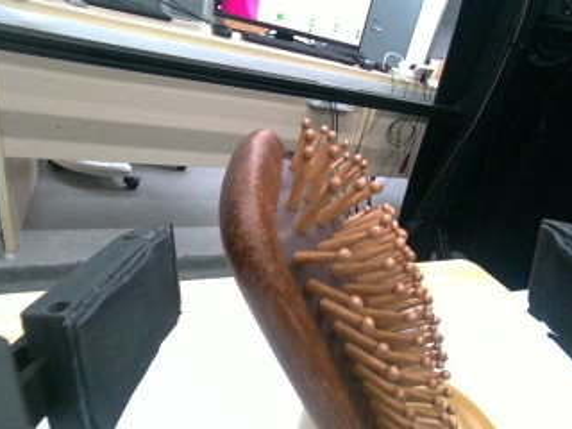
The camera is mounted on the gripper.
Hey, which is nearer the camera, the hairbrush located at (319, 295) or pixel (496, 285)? hairbrush located at (319, 295)
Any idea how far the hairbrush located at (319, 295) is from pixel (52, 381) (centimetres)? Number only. 4.9
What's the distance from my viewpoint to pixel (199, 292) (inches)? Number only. 14.5
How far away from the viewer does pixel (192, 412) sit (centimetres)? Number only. 25.6
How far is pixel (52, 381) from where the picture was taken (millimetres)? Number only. 62
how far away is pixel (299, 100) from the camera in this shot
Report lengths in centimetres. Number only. 136.1
